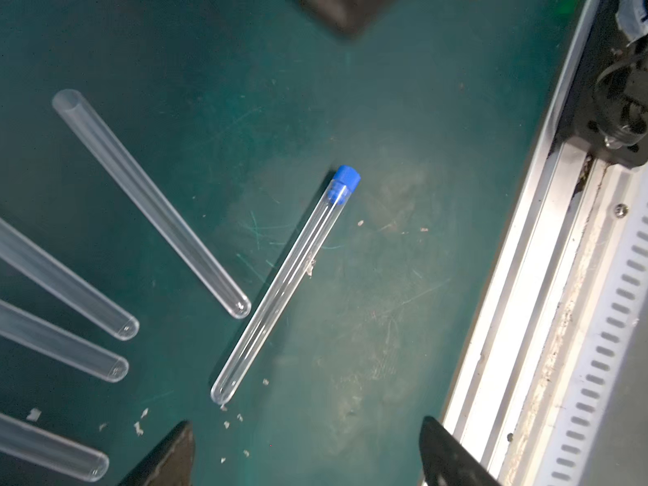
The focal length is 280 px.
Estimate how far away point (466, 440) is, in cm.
20.8
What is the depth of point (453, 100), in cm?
19.0
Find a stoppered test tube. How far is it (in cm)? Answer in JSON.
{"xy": [345, 180], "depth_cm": 17.8}
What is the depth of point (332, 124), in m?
0.179
